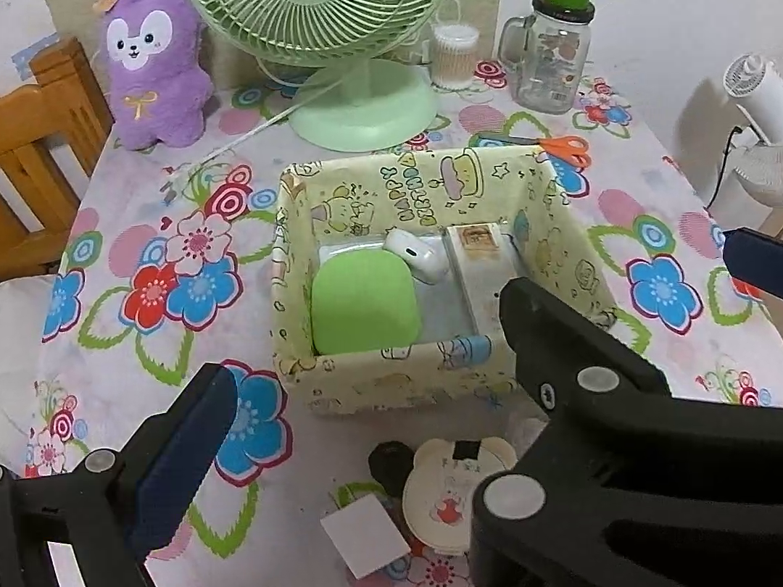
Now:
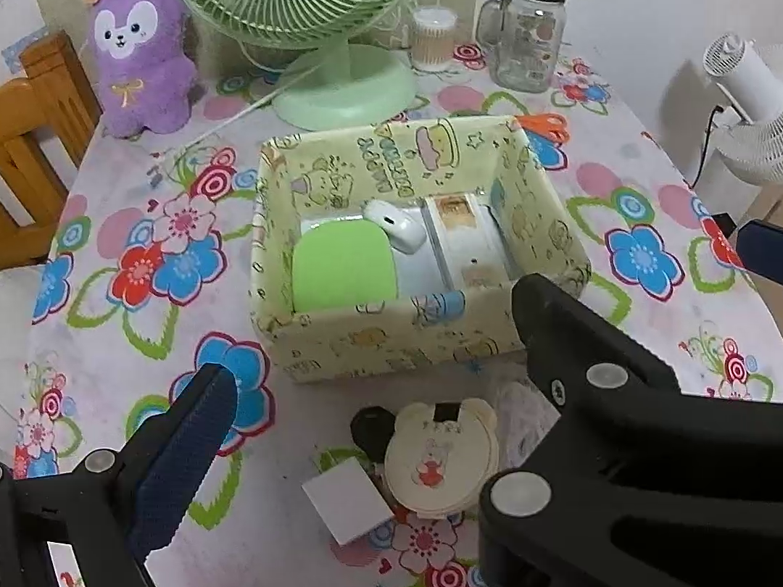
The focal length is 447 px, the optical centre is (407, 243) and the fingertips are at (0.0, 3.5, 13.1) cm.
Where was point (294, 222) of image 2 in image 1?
[314, 250]
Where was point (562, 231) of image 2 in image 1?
[588, 271]
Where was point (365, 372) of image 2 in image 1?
[384, 406]
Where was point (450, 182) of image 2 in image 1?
[473, 211]
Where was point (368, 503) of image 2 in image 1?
[385, 537]
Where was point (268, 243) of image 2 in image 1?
[289, 278]
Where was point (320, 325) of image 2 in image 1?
[344, 371]
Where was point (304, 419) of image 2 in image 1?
[321, 453]
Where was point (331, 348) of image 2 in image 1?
[353, 388]
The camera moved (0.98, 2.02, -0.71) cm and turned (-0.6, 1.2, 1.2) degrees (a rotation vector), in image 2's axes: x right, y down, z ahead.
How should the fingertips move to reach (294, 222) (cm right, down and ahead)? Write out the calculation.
In image 1: (314, 250)
Lens distortion: small
With the camera's turn undone = (314, 250) rotated by (0.6, -1.2, -1.2) degrees = (304, 247)
Shift in y = 247 - 222 = 25 px
Pixels from centre = 247 - 243 = 4 px
Depth = (focal length · move down - pixels from centre · move ahead) / shift = (447 · 2.02 - 4 · (-0.71)) / 25 = (902.94 - (-2.84)) / 25 = 905.78 / 25 = 36.2 cm
Right of the camera ≈ -9.4 cm
Down from the camera ≈ -1.7 cm
Offset = (right, down, depth) - fingertips = (-9.4, -1.7, 36.2) - (0.0, 3.5, 13.1) = (-9.4, -5.2, 23.1) cm
Would closing now pinch that exact spot? no
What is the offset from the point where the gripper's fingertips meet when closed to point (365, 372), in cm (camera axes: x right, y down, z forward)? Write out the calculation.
In image 1: (384, 406)
Lens distortion: too large to triangulate
Depth ≈ 29.5 cm
Right of the camera ≈ -2.9 cm
Down from the camera ≈ 8.8 cm
Offset = (right, down, depth) - fingertips = (-2.9, 8.8, 29.5) - (0.0, 3.5, 13.1) = (-2.9, 5.3, 16.4) cm
Would closing now pinch that exact spot? no
